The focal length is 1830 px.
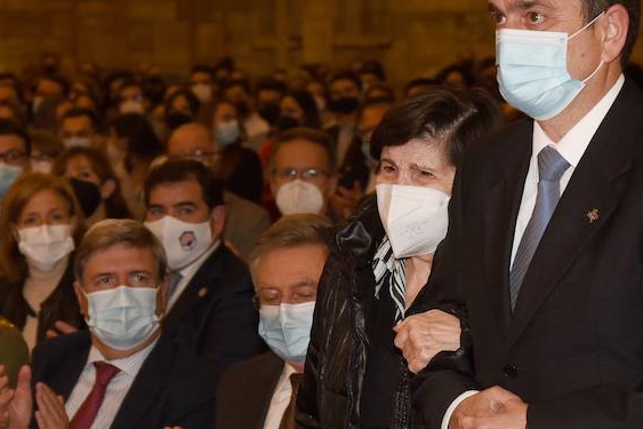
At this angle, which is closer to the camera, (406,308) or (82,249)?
(406,308)

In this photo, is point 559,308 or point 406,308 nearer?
point 559,308

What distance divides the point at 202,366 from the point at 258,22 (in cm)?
2140

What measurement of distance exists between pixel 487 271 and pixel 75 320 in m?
3.56

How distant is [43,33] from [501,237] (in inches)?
884

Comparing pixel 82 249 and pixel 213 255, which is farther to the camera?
pixel 213 255

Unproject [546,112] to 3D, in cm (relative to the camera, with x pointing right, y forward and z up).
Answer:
(33, 268, 15)

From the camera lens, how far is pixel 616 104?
2.66 m

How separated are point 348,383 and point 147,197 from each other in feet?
11.5

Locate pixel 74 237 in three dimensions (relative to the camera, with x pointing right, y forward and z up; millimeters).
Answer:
(-876, 6548, -82)

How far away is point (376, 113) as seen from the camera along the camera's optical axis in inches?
465

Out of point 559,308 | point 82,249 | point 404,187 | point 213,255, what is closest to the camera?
point 559,308

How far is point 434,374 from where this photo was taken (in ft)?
8.80

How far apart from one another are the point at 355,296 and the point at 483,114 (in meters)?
0.41

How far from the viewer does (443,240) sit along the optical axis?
298 centimetres

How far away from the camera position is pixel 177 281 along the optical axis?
6.08 m

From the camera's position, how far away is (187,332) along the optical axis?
5734 mm

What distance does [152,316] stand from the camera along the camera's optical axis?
188 inches

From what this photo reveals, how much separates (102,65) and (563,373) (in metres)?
22.8

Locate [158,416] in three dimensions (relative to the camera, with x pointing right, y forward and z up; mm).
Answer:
(-409, 4592, -506)

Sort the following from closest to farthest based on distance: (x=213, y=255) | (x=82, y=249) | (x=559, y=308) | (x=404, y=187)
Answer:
(x=559, y=308) → (x=404, y=187) → (x=82, y=249) → (x=213, y=255)

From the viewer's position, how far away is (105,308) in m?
4.72

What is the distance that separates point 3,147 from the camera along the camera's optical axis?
8642 millimetres
